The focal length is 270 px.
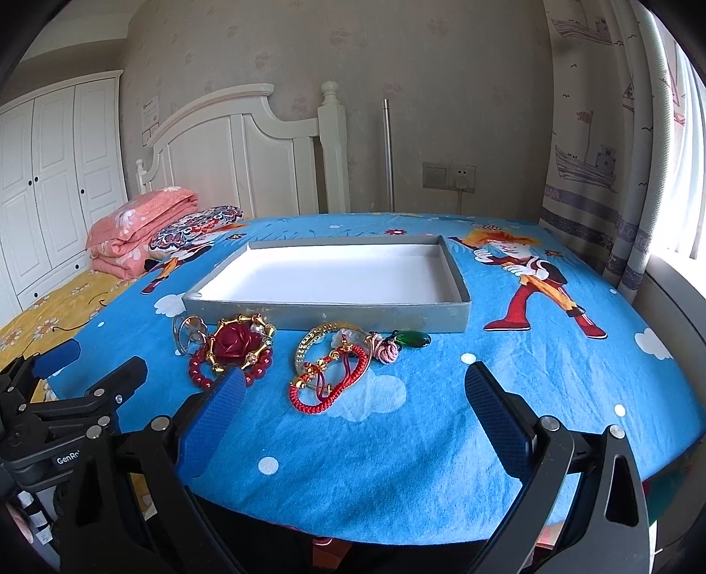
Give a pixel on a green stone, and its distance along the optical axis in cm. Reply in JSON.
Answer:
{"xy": [412, 340], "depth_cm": 22.4}

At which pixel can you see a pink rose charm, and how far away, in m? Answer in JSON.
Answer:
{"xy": [387, 350], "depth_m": 0.202}

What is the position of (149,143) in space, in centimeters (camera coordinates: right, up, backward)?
(-127.4, 92.2, -113.5)

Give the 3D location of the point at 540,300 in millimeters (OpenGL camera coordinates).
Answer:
(218, -10, -266)

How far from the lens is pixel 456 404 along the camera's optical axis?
0.169 meters

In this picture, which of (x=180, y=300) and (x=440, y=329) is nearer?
(x=440, y=329)

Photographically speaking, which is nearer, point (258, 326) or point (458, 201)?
point (258, 326)

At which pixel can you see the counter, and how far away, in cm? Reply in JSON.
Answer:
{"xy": [551, 361], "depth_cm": 18.5}

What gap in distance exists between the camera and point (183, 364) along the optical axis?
0.215m

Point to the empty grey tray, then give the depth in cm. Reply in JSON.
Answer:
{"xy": [459, 309], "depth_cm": 21.9}

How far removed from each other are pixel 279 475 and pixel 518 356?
0.671ft

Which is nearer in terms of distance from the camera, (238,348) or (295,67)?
(238,348)

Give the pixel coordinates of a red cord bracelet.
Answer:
[335,389]

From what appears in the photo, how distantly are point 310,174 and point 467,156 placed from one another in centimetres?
55.9

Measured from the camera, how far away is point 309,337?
22.5 centimetres

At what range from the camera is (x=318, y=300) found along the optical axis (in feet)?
0.968

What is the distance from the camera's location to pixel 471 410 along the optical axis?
6.30 inches

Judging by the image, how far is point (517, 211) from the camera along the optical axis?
76.7 cm

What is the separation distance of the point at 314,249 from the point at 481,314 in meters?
0.245

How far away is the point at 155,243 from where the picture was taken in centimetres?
72.7

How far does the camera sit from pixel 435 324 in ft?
0.759

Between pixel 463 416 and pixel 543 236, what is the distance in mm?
489

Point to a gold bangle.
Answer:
[324,348]
